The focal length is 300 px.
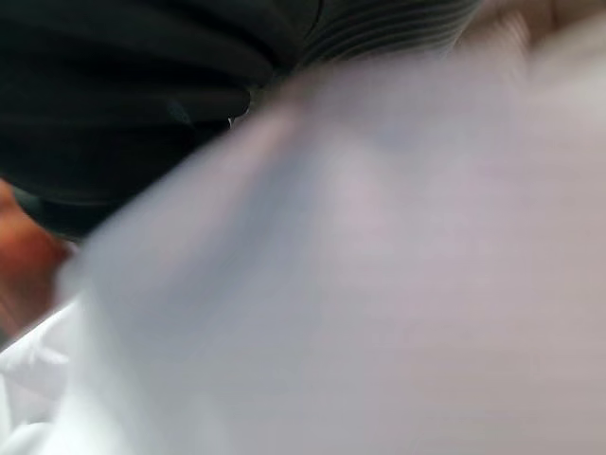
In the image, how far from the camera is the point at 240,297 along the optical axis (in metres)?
0.066

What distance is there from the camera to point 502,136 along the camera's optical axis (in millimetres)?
69

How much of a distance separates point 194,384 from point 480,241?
0.222 feet

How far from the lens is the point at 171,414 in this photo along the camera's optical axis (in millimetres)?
65

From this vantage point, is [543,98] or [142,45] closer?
[142,45]

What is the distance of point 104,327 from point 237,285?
3.4 cm

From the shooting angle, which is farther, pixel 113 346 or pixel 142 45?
pixel 113 346

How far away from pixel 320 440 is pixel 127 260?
59 millimetres

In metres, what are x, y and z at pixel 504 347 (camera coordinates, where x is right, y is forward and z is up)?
(0.040, 0.057, -0.020)

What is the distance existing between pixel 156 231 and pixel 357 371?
0.055 m

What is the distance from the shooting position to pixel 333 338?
0.062 m

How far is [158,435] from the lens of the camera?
6.4 cm

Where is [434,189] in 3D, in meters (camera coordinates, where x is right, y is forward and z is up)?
(0.032, 0.067, 0.012)

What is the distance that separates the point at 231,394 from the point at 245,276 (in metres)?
0.025

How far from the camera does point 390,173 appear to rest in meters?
0.070

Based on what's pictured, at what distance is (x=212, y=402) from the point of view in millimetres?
63

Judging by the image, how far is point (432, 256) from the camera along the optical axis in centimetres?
6.3

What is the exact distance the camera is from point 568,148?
2.56 inches

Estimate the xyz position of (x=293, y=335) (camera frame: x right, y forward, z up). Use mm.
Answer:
(1, 63, -20)

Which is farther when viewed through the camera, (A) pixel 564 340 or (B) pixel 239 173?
(B) pixel 239 173
